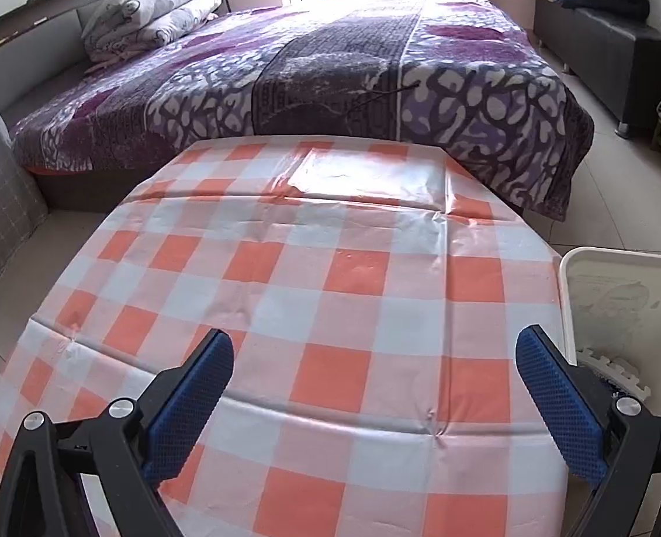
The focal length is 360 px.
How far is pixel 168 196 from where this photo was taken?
1.588 feet

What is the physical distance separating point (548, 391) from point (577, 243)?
0.725 m

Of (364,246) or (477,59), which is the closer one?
(364,246)

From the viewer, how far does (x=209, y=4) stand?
4.971 ft

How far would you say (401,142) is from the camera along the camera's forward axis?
50.6 cm

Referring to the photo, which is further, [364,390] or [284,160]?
[284,160]

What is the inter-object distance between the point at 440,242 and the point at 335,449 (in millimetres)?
223

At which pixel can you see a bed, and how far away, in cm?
[324, 80], 53.1 cm

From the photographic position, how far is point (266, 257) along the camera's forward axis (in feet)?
1.239

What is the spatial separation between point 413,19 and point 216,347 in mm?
980

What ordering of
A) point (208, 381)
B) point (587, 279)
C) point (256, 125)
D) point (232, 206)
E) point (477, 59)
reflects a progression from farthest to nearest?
1. point (256, 125)
2. point (477, 59)
3. point (232, 206)
4. point (587, 279)
5. point (208, 381)

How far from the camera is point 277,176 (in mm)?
467

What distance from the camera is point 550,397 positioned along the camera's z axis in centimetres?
8.0

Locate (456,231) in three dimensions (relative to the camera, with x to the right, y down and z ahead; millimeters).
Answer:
(132, -39, 363)

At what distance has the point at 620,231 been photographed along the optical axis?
2.071ft

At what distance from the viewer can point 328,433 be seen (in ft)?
0.807

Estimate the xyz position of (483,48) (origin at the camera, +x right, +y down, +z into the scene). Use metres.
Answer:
(0.275, -0.408, 0.533)

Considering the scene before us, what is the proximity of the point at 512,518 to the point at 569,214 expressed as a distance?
2.434ft
